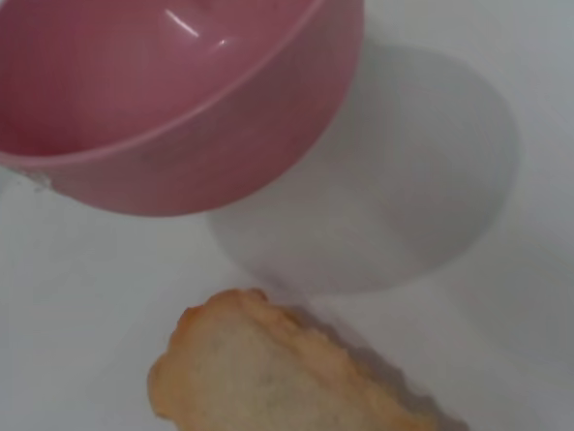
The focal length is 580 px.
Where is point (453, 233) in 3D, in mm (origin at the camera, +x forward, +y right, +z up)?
(241, 68, -8)

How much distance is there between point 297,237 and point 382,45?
117 mm

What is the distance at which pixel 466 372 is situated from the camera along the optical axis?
213 millimetres

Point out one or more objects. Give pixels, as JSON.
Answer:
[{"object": "bowl", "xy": [165, 93]}, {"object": "bread", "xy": [281, 384]}]

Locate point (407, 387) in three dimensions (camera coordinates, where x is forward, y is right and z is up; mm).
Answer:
(216, 44, -63)

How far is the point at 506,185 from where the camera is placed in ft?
0.802

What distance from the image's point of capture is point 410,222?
0.816 feet

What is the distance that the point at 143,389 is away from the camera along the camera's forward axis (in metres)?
0.246

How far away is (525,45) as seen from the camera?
0.279 m

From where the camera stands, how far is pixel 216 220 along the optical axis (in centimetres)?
27.9

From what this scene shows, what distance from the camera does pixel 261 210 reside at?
0.274 metres

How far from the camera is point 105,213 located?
30.1cm

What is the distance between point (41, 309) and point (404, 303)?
17.1 cm

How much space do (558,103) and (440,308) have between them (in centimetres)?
10.8

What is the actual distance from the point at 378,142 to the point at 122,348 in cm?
14.8
